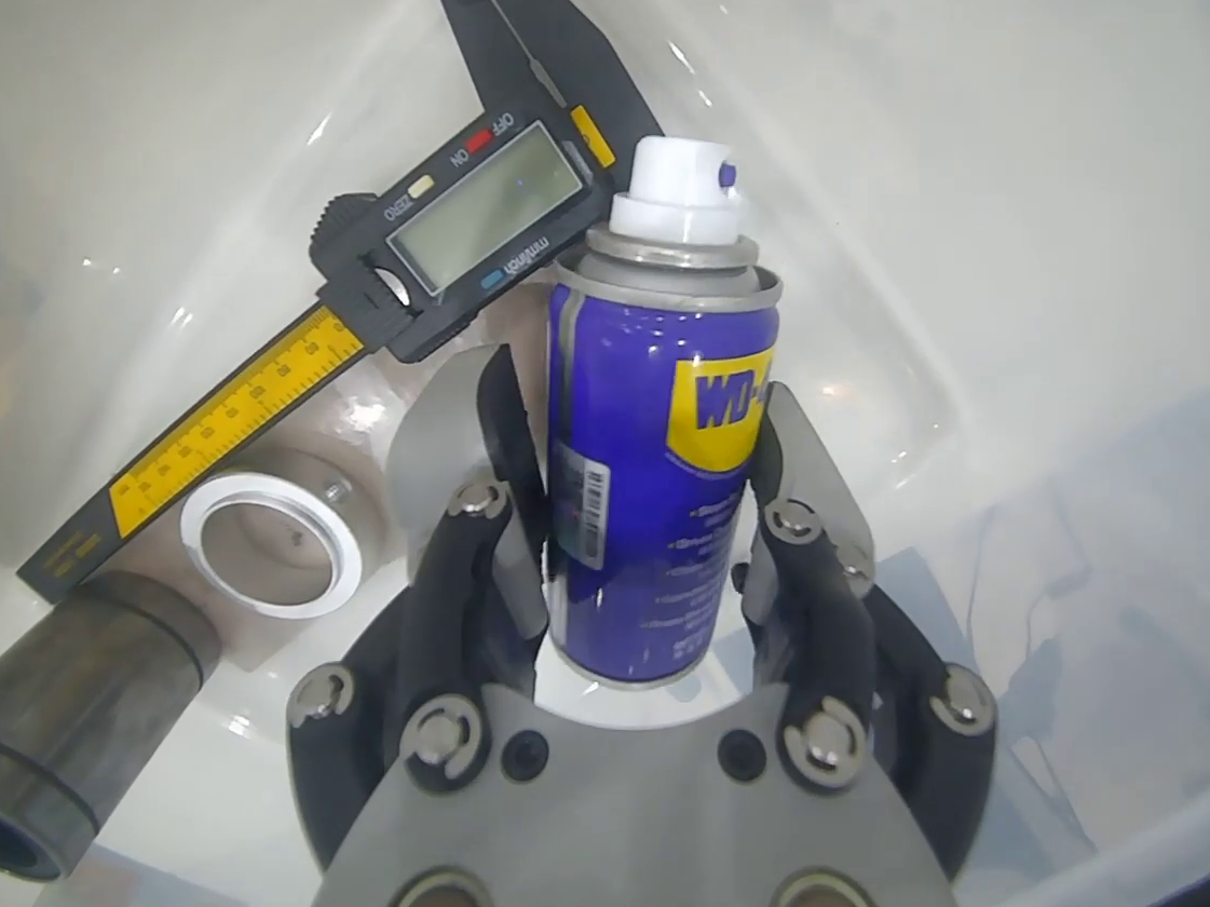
* **depth of the can @ <654, 468>:** 9.9cm
* **the can @ <654, 468> grasp width:** 4.1cm
* **spatial distance the can @ <654, 468> to the caliper @ <417, 253>:** 6.5cm
